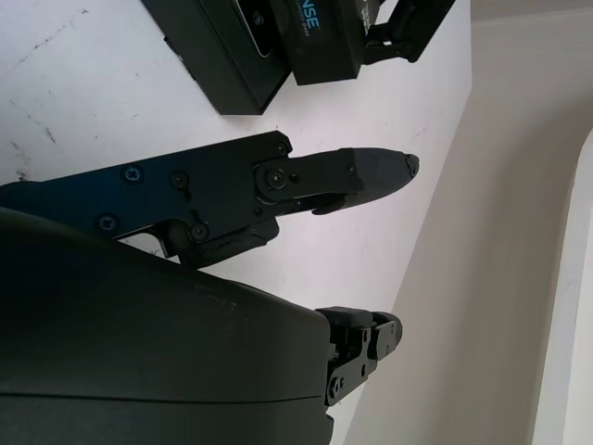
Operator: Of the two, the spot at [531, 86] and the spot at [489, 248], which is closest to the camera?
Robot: the spot at [489, 248]
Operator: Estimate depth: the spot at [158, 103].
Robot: 0.215 metres
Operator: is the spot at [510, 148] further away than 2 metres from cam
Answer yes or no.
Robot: no
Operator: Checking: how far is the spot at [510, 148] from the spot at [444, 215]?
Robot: 0.328 metres
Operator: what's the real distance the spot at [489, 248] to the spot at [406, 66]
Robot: 0.692 metres
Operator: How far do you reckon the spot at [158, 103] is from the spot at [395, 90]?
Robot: 0.410 metres
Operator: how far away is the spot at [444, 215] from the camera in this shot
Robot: 1.090 metres
